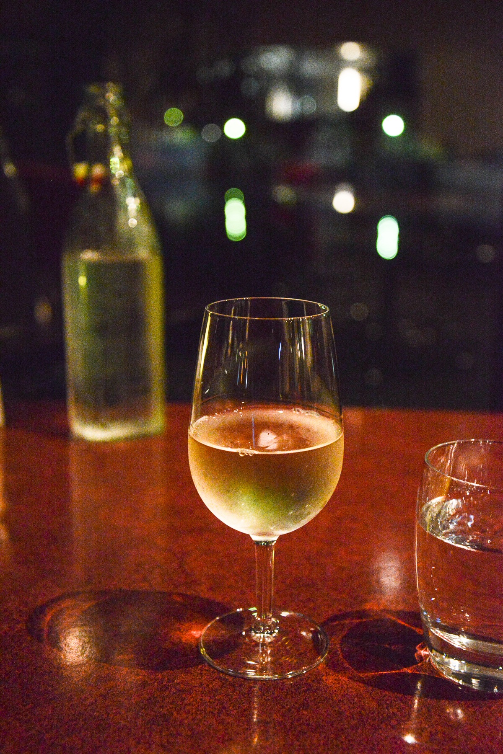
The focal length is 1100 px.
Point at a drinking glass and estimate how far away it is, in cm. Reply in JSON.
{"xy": [264, 460], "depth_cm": 53.0}
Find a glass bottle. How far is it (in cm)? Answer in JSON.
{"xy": [110, 285], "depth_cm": 84.8}
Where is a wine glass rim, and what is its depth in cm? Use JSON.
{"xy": [283, 298], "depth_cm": 56.0}
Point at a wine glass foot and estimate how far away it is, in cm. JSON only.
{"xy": [264, 650], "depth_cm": 54.5}
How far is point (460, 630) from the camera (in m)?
0.509
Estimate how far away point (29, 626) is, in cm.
56.5
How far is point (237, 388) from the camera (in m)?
0.544
